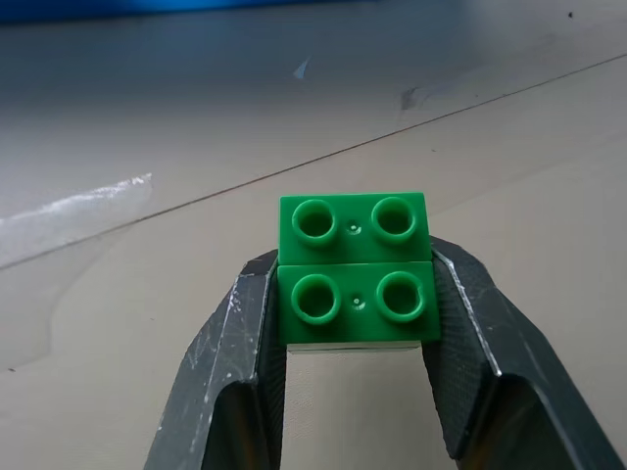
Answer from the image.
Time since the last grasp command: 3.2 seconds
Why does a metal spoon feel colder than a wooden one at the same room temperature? Metal conducts heat away from your skin faster than wood does.
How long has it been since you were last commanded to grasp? It has been 3.2 seconds since the last grasp command.
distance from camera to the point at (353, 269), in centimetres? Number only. 8.2
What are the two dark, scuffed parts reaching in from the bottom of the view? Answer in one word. Fingers
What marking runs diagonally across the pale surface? A thin dark line
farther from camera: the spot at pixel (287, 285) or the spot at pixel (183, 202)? spot at pixel (183, 202)
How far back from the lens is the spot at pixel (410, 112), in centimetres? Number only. 18.1
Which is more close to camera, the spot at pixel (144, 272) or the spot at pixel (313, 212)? spot at pixel (313, 212)
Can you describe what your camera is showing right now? My gripper is holding green studded toy bricks above a pale, scuffed surface, with something blue at the top edge of the view.
